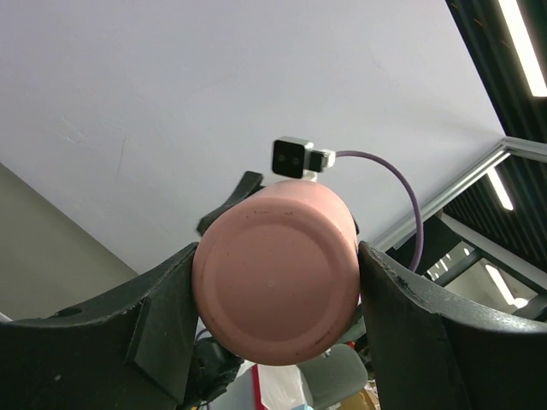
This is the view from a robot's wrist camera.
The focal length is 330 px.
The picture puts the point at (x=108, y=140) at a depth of 69.5 centimetres.
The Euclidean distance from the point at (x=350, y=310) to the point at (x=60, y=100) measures 74.3 centimetres.
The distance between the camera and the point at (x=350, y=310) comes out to 11.6 centimetres.
